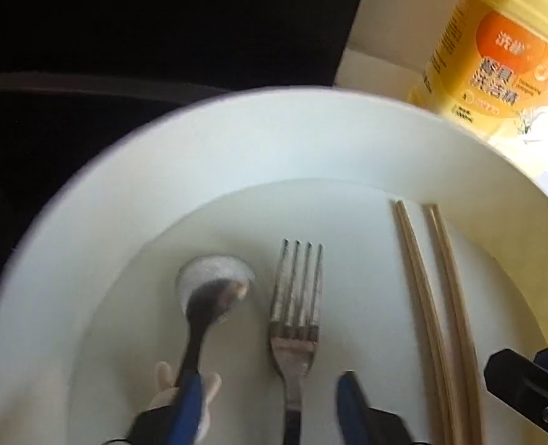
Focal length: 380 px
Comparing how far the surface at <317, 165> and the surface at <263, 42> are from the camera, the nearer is the surface at <317, 165>.
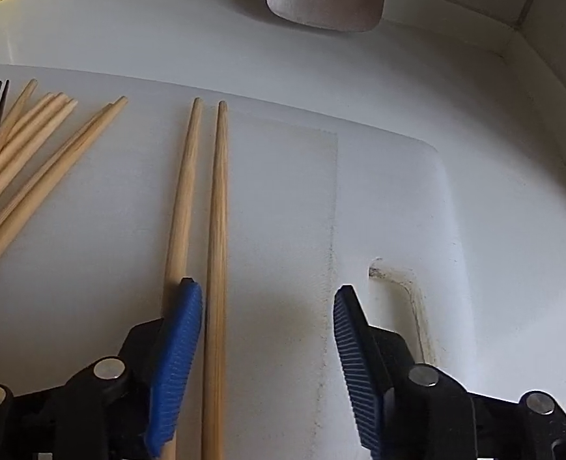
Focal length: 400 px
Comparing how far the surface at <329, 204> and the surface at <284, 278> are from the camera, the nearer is the surface at <284, 278>.
